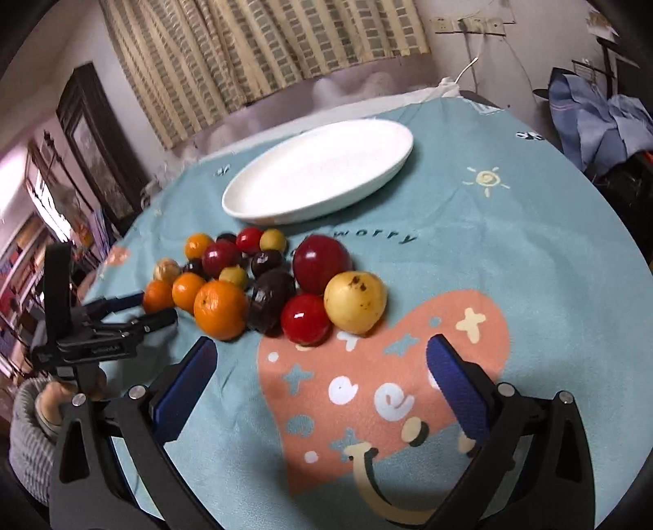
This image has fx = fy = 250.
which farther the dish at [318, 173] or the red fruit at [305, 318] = The dish
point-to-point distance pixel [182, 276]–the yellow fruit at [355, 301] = 173 millimetres
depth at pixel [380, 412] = 110 millimetres
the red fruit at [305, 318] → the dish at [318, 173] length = 230 millimetres
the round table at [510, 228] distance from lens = 137 millimetres
